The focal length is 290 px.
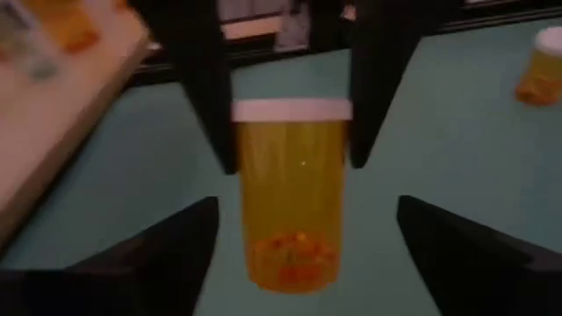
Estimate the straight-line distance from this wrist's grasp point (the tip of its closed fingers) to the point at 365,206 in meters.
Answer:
0.17

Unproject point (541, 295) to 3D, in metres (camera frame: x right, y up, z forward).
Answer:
(0.049, -0.026, 0.054)

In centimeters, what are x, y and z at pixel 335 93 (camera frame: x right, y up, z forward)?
(6.8, 8.9, 37.5)

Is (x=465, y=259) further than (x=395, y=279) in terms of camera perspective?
No

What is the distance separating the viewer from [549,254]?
0.202 ft

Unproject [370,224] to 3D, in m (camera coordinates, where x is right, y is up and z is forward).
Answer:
(0.078, -0.057, 0.254)

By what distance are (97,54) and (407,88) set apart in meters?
0.34

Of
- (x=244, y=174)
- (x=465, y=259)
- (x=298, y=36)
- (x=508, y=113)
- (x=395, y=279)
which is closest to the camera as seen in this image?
(x=465, y=259)

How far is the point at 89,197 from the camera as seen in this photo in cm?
35.3

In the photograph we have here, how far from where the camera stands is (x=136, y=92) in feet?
1.62

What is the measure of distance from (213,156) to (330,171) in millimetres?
277

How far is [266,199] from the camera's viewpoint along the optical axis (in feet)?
0.31

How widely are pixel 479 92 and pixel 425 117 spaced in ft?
0.24

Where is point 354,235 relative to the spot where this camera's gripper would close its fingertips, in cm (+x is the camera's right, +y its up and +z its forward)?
(5.2, -4.7, 14.1)

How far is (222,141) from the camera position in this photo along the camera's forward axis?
99 millimetres

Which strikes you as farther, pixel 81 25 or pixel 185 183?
pixel 185 183

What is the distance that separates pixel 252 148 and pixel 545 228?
259 mm

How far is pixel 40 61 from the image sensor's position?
0.793 ft

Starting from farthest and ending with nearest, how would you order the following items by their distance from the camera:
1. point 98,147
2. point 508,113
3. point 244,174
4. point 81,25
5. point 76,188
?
point 98,147 > point 76,188 > point 508,113 > point 81,25 > point 244,174

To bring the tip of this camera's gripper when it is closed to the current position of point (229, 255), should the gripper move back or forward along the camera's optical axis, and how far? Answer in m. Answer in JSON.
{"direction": "forward", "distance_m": 0.154}

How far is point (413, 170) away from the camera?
0.28m

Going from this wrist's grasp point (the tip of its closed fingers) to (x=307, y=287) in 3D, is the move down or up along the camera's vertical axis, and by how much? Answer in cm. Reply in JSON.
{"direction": "down", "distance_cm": 2.6}

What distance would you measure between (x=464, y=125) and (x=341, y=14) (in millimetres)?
237

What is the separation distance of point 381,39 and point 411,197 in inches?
2.18

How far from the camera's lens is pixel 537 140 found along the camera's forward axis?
0.893 ft

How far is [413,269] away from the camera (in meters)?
0.22

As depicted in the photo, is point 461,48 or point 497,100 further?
point 461,48
